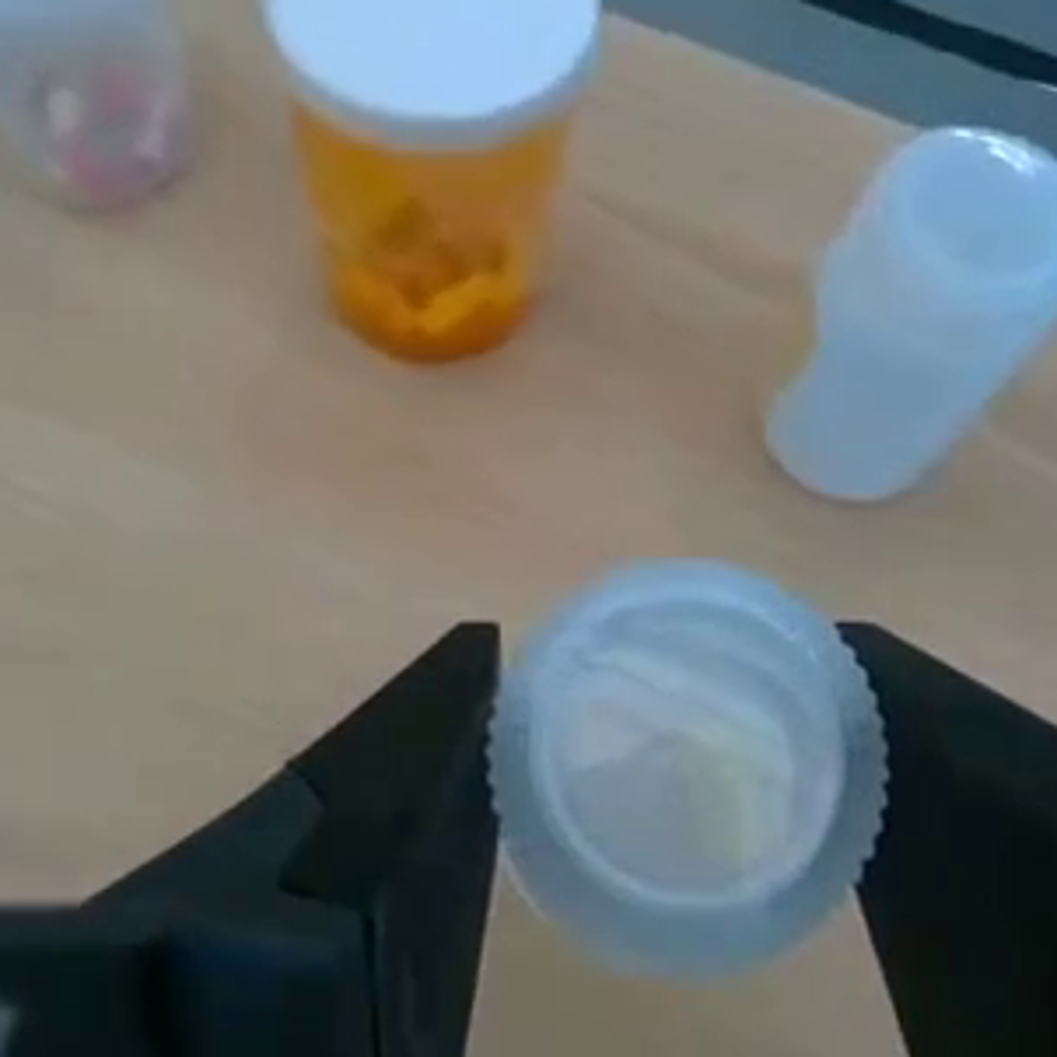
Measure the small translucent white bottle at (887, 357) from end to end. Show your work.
Real span ≈ 6.5 cm
Endpoints: (798, 480), (1037, 152)
Span in pixels = √((1037 - 798)² + (480 - 152)²) = 406 px
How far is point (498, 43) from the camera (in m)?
0.15
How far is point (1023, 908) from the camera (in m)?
0.07
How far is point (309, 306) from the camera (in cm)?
20.8
